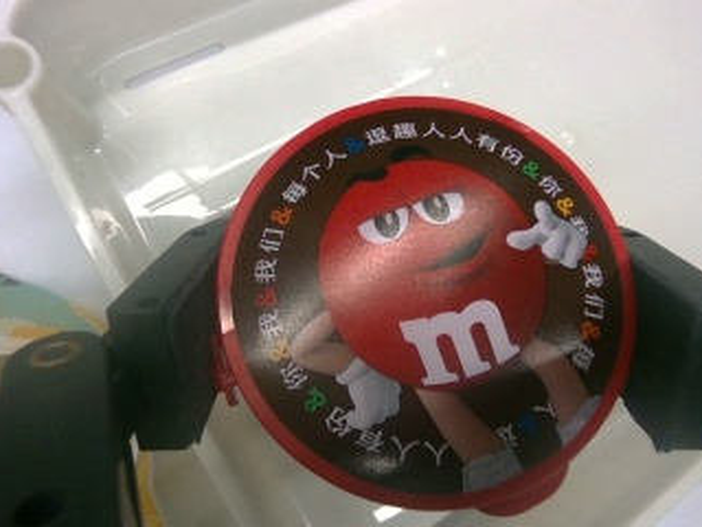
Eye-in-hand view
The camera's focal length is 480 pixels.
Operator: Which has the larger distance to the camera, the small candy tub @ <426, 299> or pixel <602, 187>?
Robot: Pixel <602, 187>.
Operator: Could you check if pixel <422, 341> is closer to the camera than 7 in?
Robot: Yes.
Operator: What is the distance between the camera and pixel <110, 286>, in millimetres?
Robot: 113 mm.
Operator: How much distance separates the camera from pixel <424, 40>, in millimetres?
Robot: 180 mm.
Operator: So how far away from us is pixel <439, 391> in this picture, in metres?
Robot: 0.075 m.
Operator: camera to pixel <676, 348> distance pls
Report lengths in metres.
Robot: 0.070 m.
